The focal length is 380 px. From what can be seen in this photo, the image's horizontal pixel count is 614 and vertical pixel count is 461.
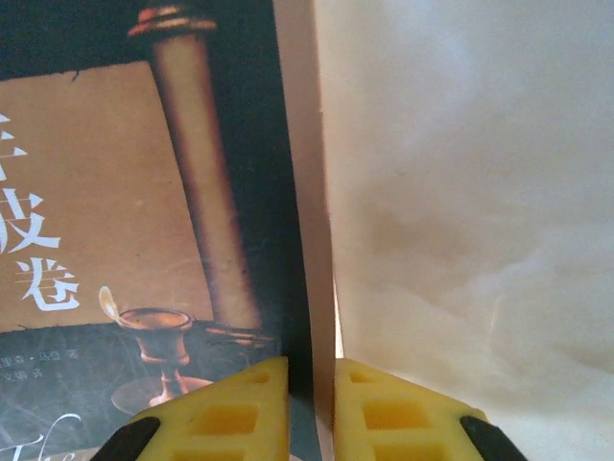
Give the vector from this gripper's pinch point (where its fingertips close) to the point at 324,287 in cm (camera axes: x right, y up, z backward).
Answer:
(0.3, 2.4, 1.0)

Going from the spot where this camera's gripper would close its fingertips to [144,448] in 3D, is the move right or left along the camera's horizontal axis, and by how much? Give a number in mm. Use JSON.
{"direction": "left", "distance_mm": 25}

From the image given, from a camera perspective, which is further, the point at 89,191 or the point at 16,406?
the point at 16,406

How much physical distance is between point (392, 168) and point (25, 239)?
0.084 meters

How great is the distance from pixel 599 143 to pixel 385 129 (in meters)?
0.034

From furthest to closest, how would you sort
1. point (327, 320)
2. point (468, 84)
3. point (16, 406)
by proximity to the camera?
point (16, 406) → point (327, 320) → point (468, 84)

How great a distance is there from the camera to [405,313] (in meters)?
0.085

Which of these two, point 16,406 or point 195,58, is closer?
point 195,58

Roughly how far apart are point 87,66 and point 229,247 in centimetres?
4.4

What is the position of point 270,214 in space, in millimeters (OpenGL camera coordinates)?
(-8, 4, -80)

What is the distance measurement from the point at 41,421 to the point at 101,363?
3.1 cm

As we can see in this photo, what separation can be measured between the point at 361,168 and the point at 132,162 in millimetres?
47

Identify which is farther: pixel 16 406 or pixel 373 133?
pixel 16 406

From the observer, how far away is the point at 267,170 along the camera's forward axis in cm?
7.7

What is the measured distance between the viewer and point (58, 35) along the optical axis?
0.069 metres

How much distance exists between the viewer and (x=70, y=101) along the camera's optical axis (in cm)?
7.4

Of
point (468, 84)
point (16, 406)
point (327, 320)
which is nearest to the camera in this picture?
point (468, 84)

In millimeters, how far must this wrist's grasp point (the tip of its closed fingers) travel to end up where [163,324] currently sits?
39

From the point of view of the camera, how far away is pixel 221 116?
7.3 centimetres

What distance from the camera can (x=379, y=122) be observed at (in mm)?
71

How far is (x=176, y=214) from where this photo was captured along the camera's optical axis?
82 mm

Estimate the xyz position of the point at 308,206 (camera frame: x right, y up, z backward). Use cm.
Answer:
(0.0, 0.6, -7.9)

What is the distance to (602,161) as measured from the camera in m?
0.058

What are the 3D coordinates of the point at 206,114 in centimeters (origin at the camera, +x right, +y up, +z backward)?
(-2.0, 2.3, -7.3)

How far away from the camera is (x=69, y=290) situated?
9.2cm

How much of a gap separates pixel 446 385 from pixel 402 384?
0.019 metres
